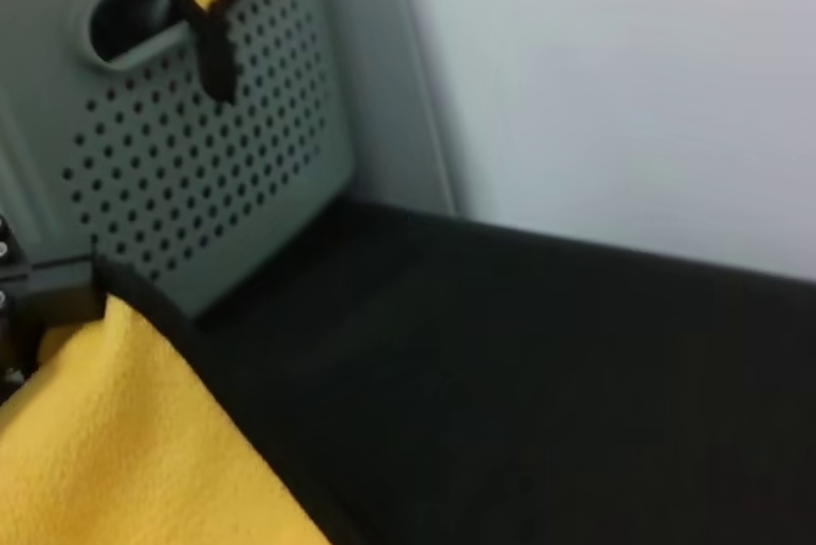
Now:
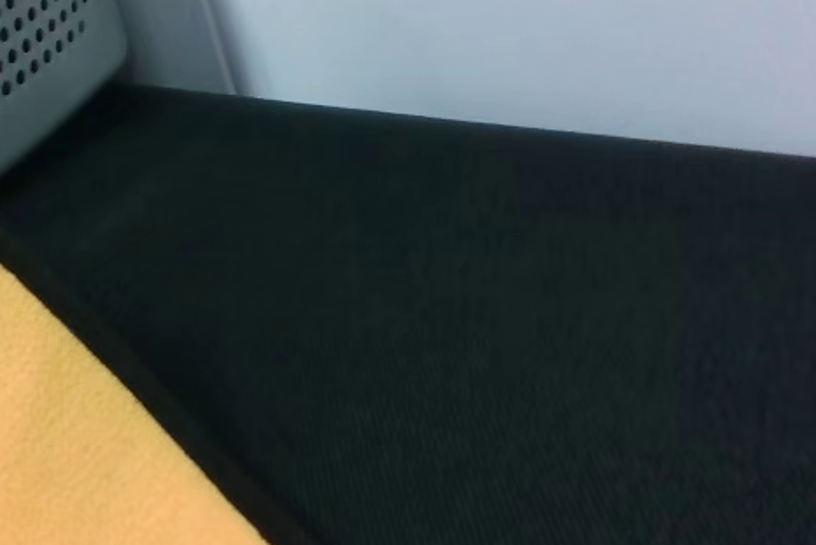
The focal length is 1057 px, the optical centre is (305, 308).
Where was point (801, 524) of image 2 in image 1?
out of view
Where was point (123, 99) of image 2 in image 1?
[350, 220]
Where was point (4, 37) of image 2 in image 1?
[249, 163]
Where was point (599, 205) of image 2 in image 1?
out of view
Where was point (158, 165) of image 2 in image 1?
[383, 288]
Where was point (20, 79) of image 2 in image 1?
[259, 200]
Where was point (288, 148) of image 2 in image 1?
[514, 279]
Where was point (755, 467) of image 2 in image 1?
out of view
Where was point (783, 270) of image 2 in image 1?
out of view
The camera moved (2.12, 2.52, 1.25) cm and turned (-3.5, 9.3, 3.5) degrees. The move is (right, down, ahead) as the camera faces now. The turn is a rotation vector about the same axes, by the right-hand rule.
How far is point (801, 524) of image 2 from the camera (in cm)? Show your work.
Same point in image 1: out of view, so can't triangulate
Depth by eye: about 24.7 cm
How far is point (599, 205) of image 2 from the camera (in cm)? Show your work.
Same point in image 1: out of view, so can't triangulate
Depth by eye: about 36.9 cm
